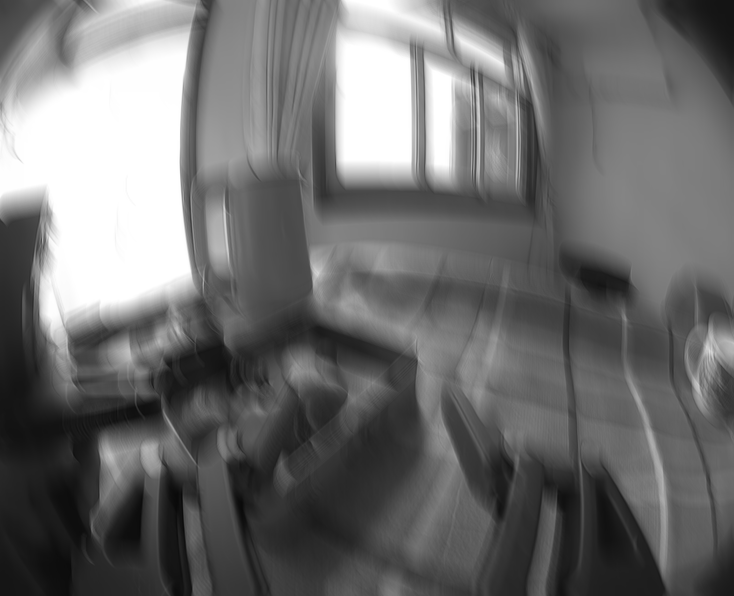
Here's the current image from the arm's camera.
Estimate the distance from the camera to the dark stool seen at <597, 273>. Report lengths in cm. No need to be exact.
142 centimetres
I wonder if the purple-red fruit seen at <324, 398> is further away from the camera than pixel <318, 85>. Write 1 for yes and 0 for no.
0
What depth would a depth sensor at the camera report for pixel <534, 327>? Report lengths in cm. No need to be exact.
35 centimetres
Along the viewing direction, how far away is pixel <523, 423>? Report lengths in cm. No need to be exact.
22 centimetres
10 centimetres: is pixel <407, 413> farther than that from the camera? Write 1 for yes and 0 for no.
1
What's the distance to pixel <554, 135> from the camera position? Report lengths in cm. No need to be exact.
170 centimetres
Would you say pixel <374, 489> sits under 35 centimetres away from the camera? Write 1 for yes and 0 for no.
1
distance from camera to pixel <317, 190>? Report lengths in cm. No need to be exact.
110 centimetres
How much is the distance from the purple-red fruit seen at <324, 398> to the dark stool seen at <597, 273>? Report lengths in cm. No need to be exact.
201 centimetres
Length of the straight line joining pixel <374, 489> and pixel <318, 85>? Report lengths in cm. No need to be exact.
121 centimetres
